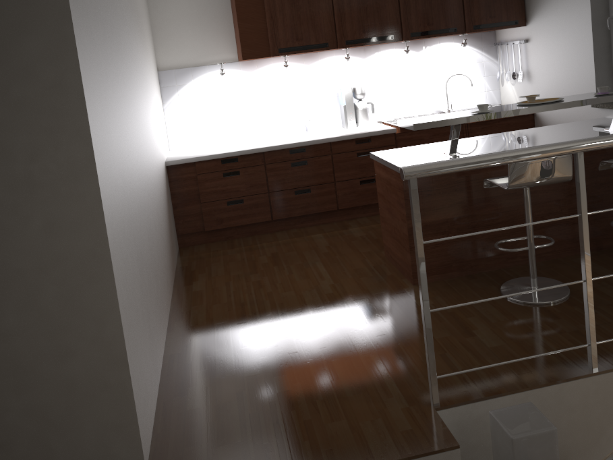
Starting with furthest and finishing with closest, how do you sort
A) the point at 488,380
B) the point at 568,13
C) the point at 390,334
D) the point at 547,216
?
the point at 568,13
the point at 547,216
the point at 390,334
the point at 488,380

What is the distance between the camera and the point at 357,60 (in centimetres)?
579

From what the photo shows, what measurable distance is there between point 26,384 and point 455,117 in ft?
8.57

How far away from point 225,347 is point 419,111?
141 inches

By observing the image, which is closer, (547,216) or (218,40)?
(547,216)

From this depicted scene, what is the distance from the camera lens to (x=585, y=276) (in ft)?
8.80

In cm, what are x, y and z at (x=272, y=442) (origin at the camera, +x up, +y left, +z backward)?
(-85, 14, -261)

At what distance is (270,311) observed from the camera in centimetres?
384

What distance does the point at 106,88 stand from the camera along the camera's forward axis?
2.59 m

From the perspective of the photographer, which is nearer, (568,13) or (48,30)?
(48,30)

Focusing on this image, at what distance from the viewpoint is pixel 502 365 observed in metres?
2.94

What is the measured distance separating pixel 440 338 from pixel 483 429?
58 centimetres

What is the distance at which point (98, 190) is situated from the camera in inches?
86.8

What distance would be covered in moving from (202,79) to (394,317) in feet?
10.5

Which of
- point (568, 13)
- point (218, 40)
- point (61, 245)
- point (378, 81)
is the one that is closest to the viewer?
point (61, 245)

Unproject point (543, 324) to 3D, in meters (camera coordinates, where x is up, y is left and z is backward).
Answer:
(-0.49, -1.25, -3.26)

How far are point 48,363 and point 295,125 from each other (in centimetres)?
379

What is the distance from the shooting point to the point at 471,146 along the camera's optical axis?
13.5ft

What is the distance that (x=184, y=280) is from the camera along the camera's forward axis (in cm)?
458

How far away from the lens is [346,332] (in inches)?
136

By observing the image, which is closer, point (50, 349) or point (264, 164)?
point (50, 349)

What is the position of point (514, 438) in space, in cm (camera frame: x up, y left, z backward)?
(-77, -79, -241)

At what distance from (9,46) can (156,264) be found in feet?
5.96
